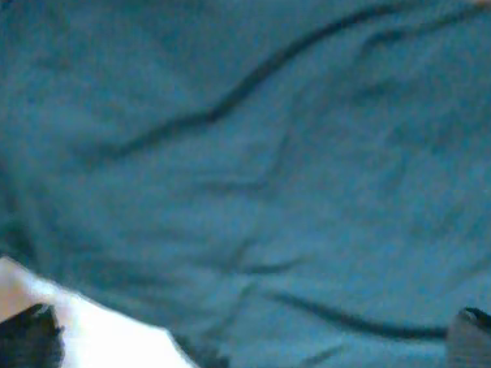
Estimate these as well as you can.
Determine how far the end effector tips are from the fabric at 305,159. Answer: 156 millimeters
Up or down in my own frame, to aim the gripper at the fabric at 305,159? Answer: down
